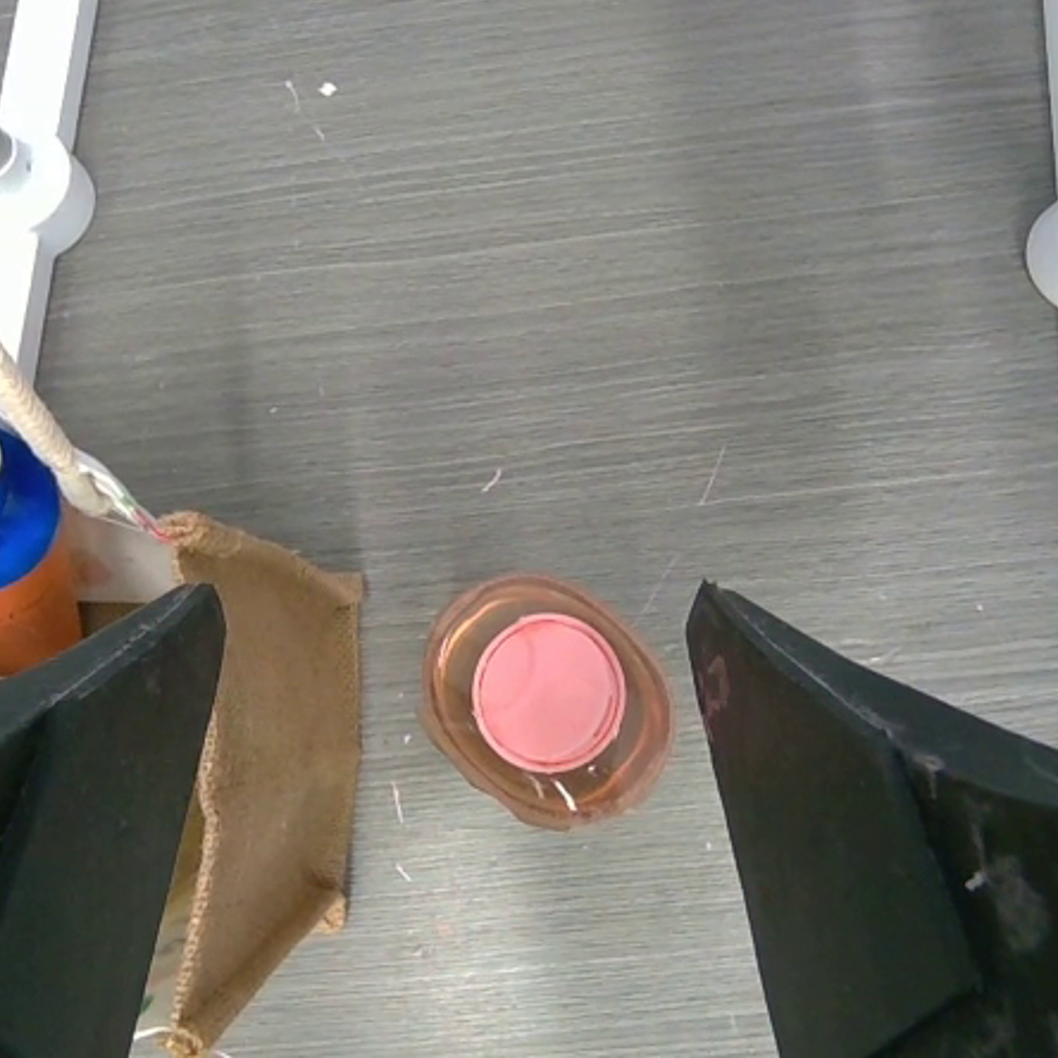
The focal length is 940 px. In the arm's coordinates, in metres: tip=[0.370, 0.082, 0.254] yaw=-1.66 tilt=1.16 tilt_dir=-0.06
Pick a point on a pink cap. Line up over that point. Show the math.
Pink cap: at (551, 687)
Going straight down, the gripper lands at: (477, 656)
Error right in the image ≈ 0.017 m
Error up in the image ≈ -0.008 m
Image right, in the arm's axes = (cos(yaw), sin(yaw)) = (cos(-1.66), sin(-1.66)) = (-0.089, -0.996)
Image up, in the arm's axes = (-sin(yaw), cos(yaw)) = (0.996, -0.089)
Move = error right × image right + error up × image up = 0.017 × (-0.089, -0.996) + (-0.008) × (0.996, -0.089) = (-0.009, -0.016) m
Target = tip + move = (0.370, 0.082) + (-0.009, -0.016) = (0.361, 0.066) m
Distance to move = √((-0.009)² + (-0.016)²) = 0.018 m
Lined up to begin with (within 0.02 m)? 0.018 < 0.02, so yes
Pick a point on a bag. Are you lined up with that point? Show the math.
Bag: at (258, 878)
Going straight down, the gripper lands at: (477, 656)
Error right in the image ≈ -0.066 m
Error up in the image ≈ -0.055 m
Image right, in the arm's axes = (cos(yaw), sin(yaw)) = (cos(-1.66), sin(-1.66)) = (-0.089, -0.996)
Image up, in the arm's axes = (-sin(yaw), cos(yaw)) = (0.996, -0.089)
Move = error right × image right + error up × image up = -0.066 × (-0.089, -0.996) + (-0.055) × (0.996, -0.089) = (-0.049, 0.071) m
Target = tip + move = (0.370, 0.082) + (-0.049, 0.071) = (0.321, 0.153) m
Distance to move = √((-0.049)² + 0.071²) = 0.086 m
Lined up (within 0.02 m)? 0.086 ≥ 0.02, so no
